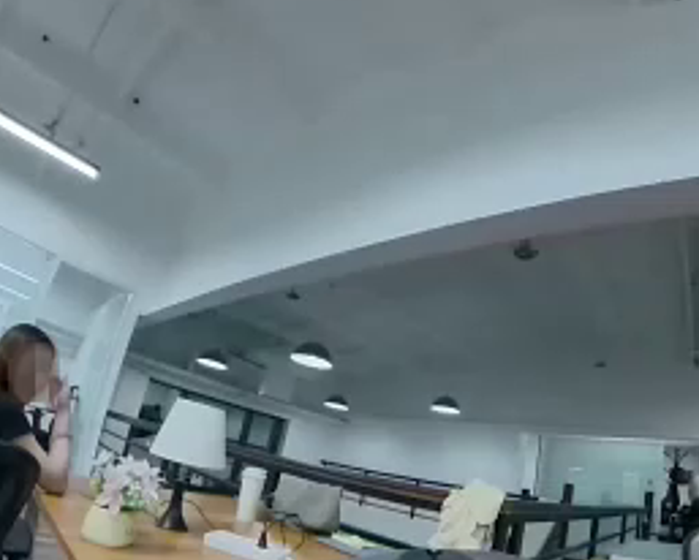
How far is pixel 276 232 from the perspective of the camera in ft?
10.271

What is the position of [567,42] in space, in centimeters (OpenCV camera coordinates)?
(110.2, -134.6, 191.8)

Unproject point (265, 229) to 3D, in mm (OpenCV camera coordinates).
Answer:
(-662, -397, 3308)

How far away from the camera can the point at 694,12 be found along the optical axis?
4.655ft

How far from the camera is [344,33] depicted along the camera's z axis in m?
2.777

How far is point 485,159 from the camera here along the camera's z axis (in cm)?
192.7

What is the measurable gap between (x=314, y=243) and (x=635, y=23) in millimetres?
2199

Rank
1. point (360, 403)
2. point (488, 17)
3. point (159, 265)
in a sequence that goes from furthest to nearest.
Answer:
point (360, 403)
point (159, 265)
point (488, 17)

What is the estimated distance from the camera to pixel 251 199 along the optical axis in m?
3.783

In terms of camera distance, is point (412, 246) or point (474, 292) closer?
point (412, 246)

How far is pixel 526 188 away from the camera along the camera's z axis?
5.386ft

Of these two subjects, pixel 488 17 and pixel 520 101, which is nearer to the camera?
pixel 520 101

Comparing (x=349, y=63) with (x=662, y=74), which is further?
(x=349, y=63)

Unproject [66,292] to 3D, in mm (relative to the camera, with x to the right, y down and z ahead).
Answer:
(-3270, 50, 4505)

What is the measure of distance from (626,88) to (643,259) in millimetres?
2527

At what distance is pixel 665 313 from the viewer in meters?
3.876

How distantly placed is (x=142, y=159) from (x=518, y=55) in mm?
3854

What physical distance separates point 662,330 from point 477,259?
2623mm

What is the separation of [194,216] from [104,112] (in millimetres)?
1447

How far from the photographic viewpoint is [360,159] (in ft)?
9.021

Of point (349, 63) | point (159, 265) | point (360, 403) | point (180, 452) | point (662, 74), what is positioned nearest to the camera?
point (180, 452)

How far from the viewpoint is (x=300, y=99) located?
11.119ft

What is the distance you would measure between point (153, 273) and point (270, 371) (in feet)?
9.186
